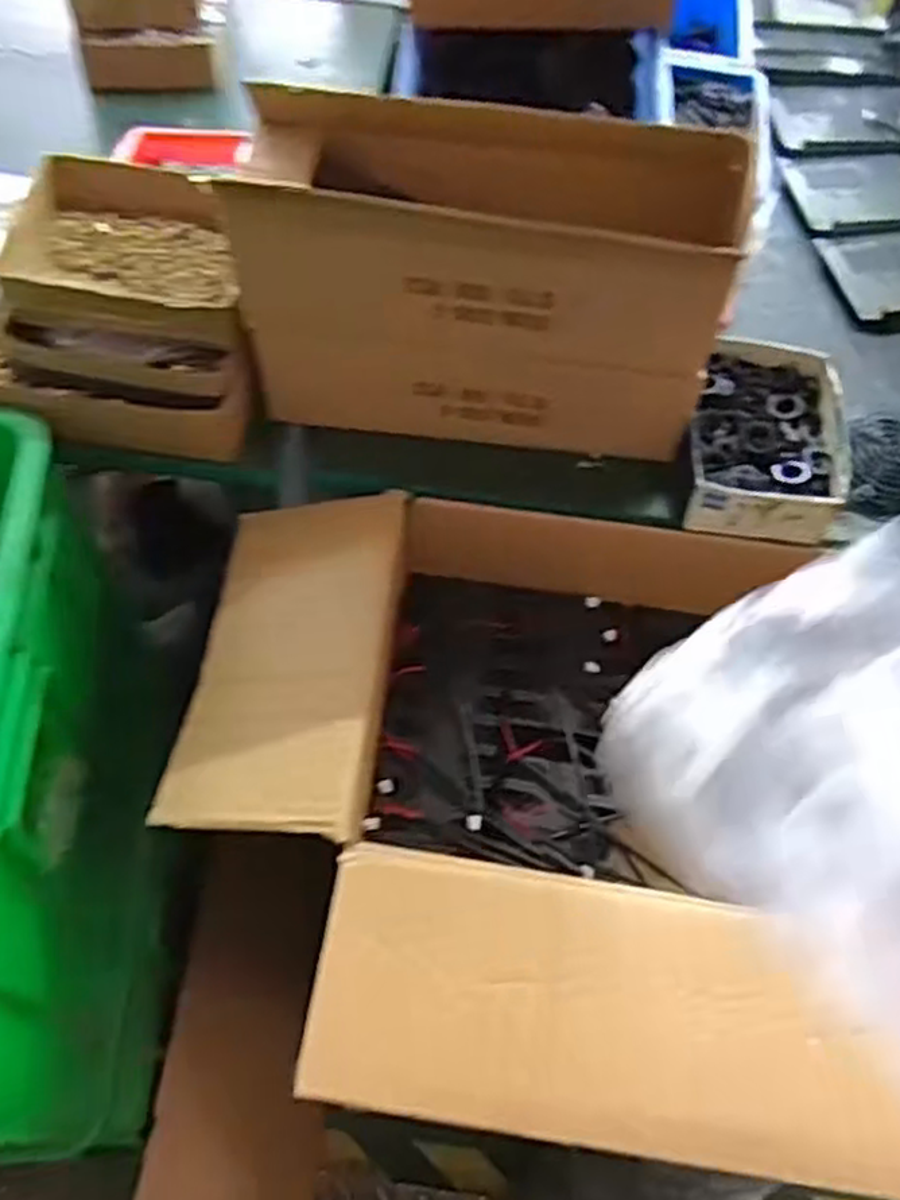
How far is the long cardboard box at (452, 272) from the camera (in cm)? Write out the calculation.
Edge pixels: (215, 192), (745, 246)
Actual size ≈ 36.8 cm
Size in pixels = √((745 - 215)² + (246 - 192)²) = 533 px
Focal length ≈ 930 px
Distance from the camera = focal length · actual size / size in pixels = 930 · 36.8 / 533 = 64.2 cm
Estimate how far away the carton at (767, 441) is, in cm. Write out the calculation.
Edge pixels: (768, 342), (769, 542)
Actual size ≈ 15.3 cm
Size in pixels = √((769 - 768)² + (542 - 342)²) = 200 px
Distance from the camera = focal length · actual size / size in pixels = 930 · 15.3 / 200 = 71.1 cm
